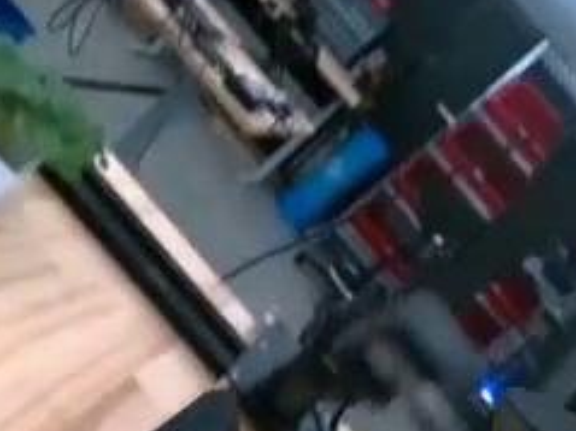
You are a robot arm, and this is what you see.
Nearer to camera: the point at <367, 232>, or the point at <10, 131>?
The point at <10, 131> is nearer the lens.
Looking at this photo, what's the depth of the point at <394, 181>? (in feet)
Depth: 15 ft.
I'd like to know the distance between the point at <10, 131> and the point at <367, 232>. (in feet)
Straight line: 13 ft.
